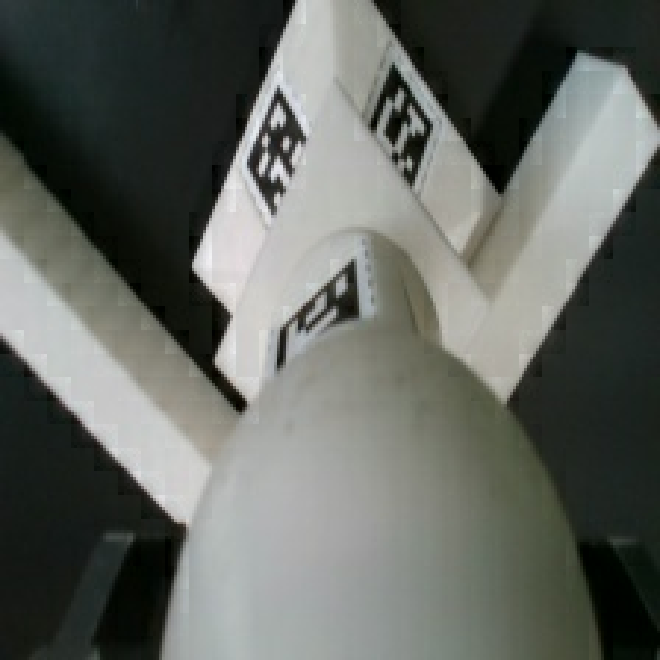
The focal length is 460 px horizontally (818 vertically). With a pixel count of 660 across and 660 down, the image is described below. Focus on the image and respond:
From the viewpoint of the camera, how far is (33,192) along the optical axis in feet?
0.580

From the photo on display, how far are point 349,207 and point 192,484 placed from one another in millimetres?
93

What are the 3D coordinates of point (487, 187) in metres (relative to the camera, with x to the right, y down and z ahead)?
(0.058, -0.029, 0.177)

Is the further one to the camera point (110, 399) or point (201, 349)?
point (201, 349)

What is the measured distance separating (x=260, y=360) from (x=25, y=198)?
10.4 centimetres

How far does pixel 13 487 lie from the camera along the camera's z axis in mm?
211

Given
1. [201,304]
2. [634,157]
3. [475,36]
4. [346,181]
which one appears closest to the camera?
[346,181]

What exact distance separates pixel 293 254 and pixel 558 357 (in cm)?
13.3

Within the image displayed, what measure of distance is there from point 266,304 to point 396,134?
0.064 meters

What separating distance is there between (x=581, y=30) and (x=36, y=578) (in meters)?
0.273

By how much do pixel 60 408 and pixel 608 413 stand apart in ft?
0.795

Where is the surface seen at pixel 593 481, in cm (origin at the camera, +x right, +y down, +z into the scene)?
(12.1, 4.1, 21.8)

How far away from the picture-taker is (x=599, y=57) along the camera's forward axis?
17.6 cm

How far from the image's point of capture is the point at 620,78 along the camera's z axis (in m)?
0.149

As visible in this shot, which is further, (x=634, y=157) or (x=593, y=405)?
(x=593, y=405)

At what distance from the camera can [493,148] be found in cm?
18.3

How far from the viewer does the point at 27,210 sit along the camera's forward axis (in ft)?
0.561

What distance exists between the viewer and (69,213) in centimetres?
18.5

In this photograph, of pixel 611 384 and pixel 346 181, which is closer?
pixel 346 181

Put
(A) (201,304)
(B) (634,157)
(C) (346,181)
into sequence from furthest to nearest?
(A) (201,304) > (B) (634,157) > (C) (346,181)

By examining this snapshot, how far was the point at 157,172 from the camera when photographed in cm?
18.2

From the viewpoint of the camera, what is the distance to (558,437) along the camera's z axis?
0.697ft

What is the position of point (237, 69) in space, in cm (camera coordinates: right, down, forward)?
(-3.7, -5.4, 17.4)
